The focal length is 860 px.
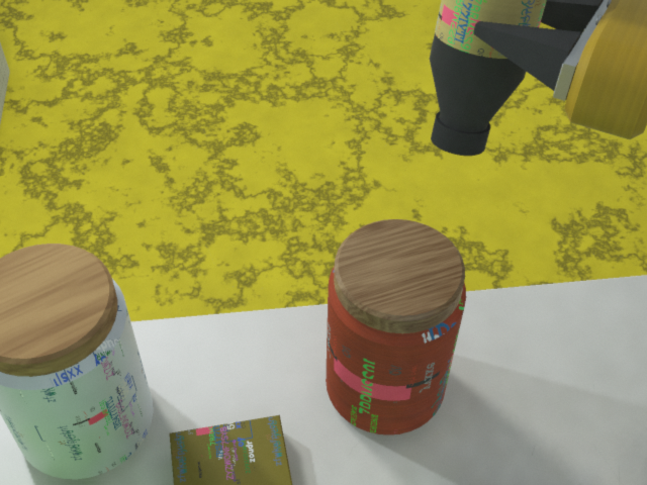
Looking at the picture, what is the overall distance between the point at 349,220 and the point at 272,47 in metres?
0.536

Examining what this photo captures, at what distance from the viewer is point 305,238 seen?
5.030 feet

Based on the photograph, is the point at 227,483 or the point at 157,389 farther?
the point at 157,389

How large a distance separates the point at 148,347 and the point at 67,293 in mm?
137

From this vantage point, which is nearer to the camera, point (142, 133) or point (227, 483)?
point (227, 483)

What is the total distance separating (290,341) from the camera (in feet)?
1.855

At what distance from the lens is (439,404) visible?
0.521 meters

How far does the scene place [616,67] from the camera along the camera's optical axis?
1.139ft

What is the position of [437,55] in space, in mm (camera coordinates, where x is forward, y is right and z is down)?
(430, 57, -94)

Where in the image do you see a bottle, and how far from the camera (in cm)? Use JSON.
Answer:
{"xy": [473, 70], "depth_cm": 41.9}

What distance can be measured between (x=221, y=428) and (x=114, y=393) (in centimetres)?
7.5

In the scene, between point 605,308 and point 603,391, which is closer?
point 603,391

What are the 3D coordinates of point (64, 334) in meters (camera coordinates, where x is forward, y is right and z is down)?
(0.416, -0.126, 0.045)

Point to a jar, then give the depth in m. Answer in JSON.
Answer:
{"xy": [392, 324], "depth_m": 0.434}

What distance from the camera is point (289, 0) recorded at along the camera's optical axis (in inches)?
79.21

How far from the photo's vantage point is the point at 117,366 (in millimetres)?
446

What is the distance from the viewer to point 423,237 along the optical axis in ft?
1.522

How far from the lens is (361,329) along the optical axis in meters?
0.446

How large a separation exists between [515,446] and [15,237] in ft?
3.989
